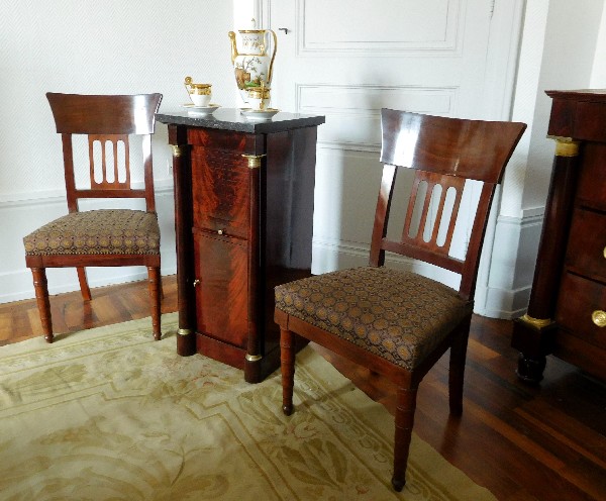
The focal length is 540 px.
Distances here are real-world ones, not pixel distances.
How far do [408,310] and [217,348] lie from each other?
91cm

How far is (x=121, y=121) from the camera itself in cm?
245

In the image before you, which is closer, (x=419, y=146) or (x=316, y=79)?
(x=419, y=146)

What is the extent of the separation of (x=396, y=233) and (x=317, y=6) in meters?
1.18

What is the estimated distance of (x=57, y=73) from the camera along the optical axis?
2.58 m

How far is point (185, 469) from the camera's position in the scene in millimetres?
1568

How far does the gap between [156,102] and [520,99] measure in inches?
62.5

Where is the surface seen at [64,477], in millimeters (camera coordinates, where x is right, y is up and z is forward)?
(-673, -639, 1528)

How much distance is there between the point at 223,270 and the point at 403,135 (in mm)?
801

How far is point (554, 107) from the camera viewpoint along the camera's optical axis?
1.82m

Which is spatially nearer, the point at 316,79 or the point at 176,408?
the point at 176,408

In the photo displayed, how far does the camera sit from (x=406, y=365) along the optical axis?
55.3 inches

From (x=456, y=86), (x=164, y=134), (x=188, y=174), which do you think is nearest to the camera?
(x=188, y=174)

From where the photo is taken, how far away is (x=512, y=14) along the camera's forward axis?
2.22m

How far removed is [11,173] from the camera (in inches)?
102

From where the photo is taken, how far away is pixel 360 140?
2.71 m

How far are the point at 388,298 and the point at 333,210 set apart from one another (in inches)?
54.3

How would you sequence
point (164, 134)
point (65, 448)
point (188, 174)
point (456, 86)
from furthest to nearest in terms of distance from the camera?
point (164, 134)
point (456, 86)
point (188, 174)
point (65, 448)

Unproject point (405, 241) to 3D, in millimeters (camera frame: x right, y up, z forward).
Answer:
(352, 30, 1865)

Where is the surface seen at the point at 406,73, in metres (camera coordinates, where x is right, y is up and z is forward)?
(0.48, 0.82, 2.50)

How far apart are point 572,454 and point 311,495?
83 cm

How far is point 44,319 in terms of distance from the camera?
2.24 metres
